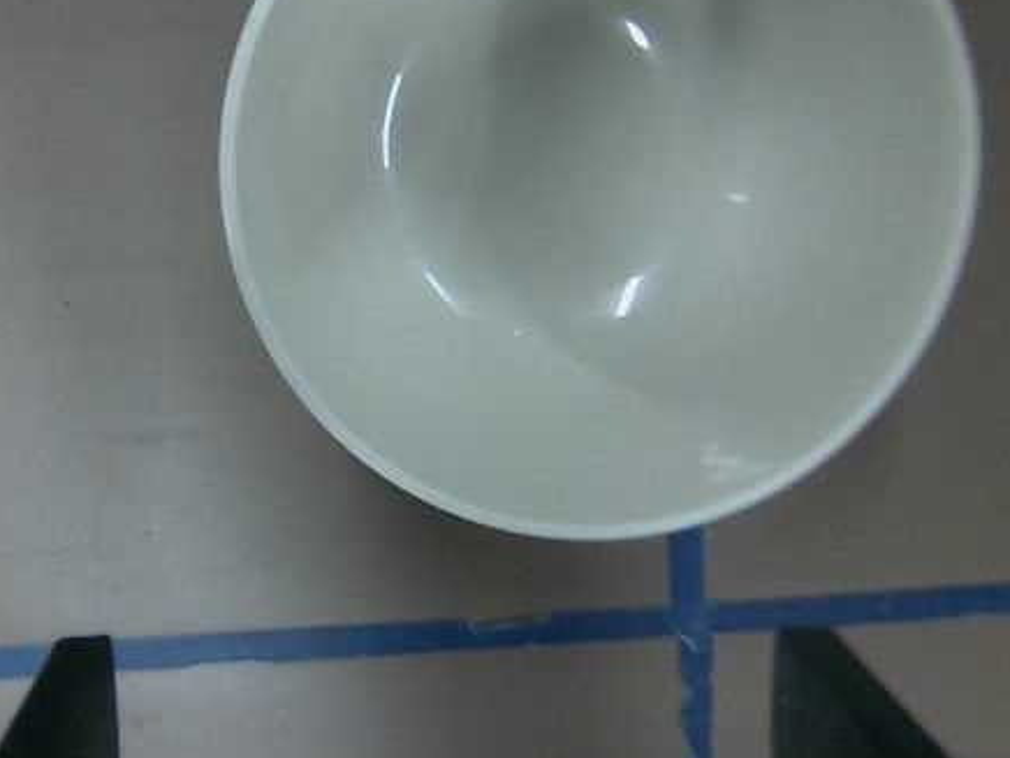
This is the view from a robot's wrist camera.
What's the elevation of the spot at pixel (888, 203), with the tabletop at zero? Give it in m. It's 0.042 m up.
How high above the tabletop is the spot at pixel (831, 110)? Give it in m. Its height is 0.029 m.
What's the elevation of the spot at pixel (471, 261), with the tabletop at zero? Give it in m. It's 0.000 m up.
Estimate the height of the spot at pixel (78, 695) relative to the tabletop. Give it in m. Its height is 0.175 m.
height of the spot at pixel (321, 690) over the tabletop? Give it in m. It's 0.000 m up.
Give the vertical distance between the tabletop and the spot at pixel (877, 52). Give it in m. Its height is 0.039 m.
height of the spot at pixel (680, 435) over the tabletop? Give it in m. It's 0.035 m up.
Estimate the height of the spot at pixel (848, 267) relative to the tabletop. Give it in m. Its height is 0.037 m.
